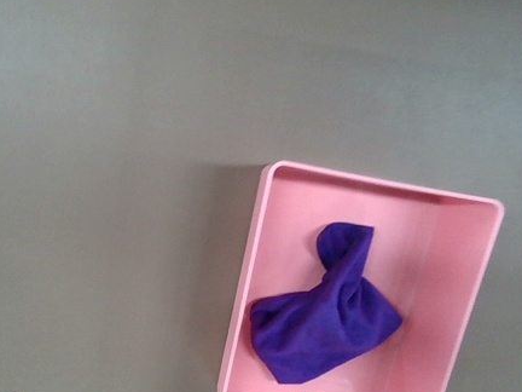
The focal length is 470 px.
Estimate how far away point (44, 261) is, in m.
0.573
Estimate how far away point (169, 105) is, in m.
0.535
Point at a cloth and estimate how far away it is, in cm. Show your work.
Pixel: (306, 332)
Opposite edges: (252, 336), (365, 279)
Apparent span = √((365 - 252)² + (336 - 279)²) = 127 px
Real span ≈ 15.4 cm
Distance = focal length · real span / apparent span = 470 · 15.4 / 127 = 57.0 cm
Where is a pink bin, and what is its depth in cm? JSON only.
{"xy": [435, 235], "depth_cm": 56.8}
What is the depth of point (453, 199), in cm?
52.7
